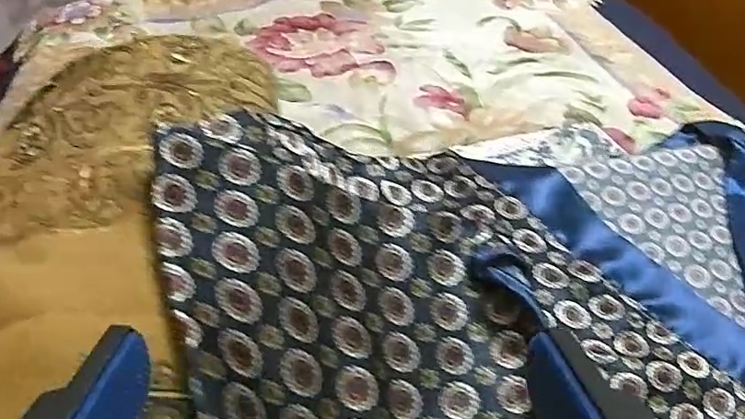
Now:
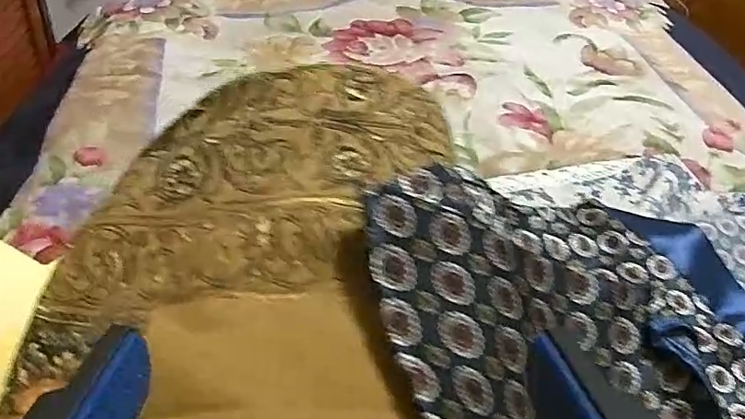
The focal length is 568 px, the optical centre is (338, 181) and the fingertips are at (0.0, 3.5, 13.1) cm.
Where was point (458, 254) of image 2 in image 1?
[245, 185]
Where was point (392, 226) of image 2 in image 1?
[177, 159]
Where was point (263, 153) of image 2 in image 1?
[96, 114]
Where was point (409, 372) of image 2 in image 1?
[169, 278]
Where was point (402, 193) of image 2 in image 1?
[195, 133]
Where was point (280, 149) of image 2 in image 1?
[109, 110]
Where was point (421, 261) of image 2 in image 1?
[203, 190]
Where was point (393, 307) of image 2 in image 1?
[167, 225]
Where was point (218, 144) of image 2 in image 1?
[63, 111]
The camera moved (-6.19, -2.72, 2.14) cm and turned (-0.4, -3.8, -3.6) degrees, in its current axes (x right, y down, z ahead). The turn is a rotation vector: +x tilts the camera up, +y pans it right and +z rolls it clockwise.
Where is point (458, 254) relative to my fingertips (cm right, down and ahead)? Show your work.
Match in image 1: (245, 185)
Lens distortion: small
Corrected for the turn = (245, 185) rotated by (0.4, 3.8, 3.6) degrees = (283, 176)
Disparity in x = 283 - 458 = -175 px
Pixels from centre = 283 - 338 = -55 px
Depth = (focal length * move right - pixels from centre * move ahead) / disparity = (568 * (-6.19) - (-55) * 2.14) / (-175) = (-3515.92 - (-117.7)) / (-175) = -3398.22 / (-175) = 19.4 cm
Right of the camera = (x - centre x) * depth / focal length = (458 - 338) * 19.4 / 568 = 4.1 cm
Down from the camera = (y - centre y) * depth / focal length = (254 - 181) * 19.4 / 568 = 2.5 cm
Offset = (right, down, depth) - fingertips = (4.1, 2.5, 19.4) - (0.0, 3.5, 13.1) = (4.1, -1.0, 6.3) cm
If I closed now, would that point be between the fingertips? no
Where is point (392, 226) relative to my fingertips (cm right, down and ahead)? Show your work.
Match in image 1: (177, 159)
Lens distortion: small
Corrected for the turn = (177, 159) rotated by (0.4, 3.8, 3.6) degrees = (219, 147)
Disparity in x = 219 - 392 = -173 px
Pixels from centre = 219 - 338 = -119 px
Depth = (focal length * move right - pixels from centre * move ahead) / disparity = (568 * (-6.19) - (-119) * 2.14) / (-173) = (-3515.92 - (-254.66)) / (-173) = -3261.26 / (-173) = 18.9 cm
Right of the camera = (x - centre x) * depth / focal length = (392 - 338) * 18.9 / 568 = 1.8 cm
Down from the camera = (y - centre y) * depth / focal length = (226 - 181) * 18.9 / 568 = 1.5 cm
Offset = (right, down, depth) - fingertips = (1.8, 1.5, 18.9) - (0.0, 3.5, 13.1) = (1.8, -2.0, 5.8) cm
If I closed now, would that point be between the fingertips? no
